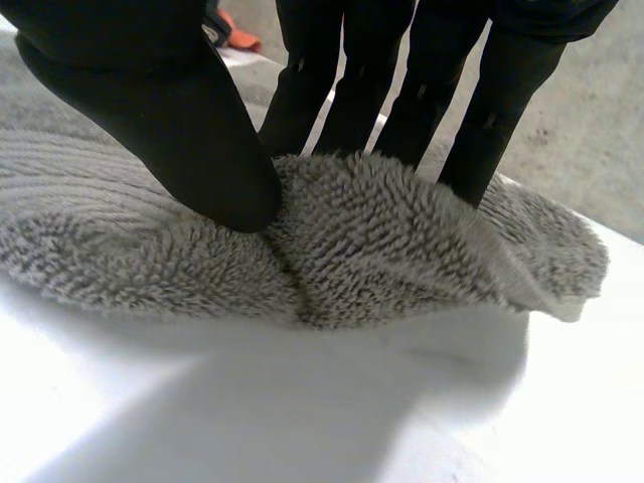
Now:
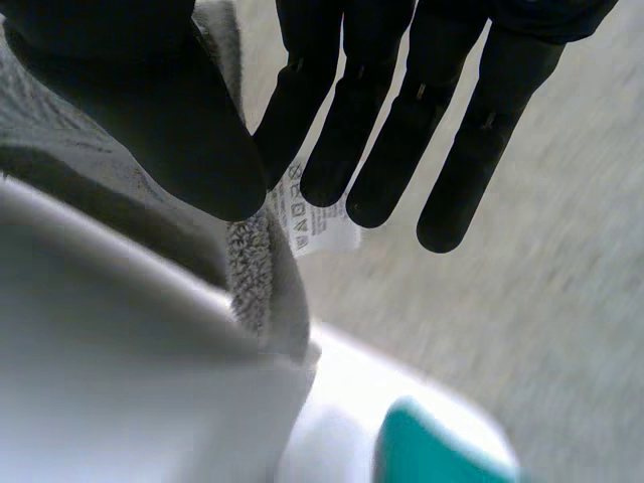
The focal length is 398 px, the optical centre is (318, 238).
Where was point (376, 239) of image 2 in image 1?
out of view
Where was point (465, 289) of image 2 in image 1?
out of view
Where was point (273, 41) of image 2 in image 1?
out of view
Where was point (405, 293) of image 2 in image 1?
out of view
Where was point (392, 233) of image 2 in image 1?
out of view
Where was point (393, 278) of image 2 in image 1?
out of view
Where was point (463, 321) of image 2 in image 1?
out of view
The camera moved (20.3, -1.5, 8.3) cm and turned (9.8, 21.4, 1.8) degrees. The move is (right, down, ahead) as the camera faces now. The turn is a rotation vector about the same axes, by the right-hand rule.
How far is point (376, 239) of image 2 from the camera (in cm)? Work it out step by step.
In image 1: out of view, so can't triangulate
Depth ~ 54.0 cm
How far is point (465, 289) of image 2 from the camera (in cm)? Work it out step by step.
In image 1: out of view, so can't triangulate
Depth ~ 52.2 cm
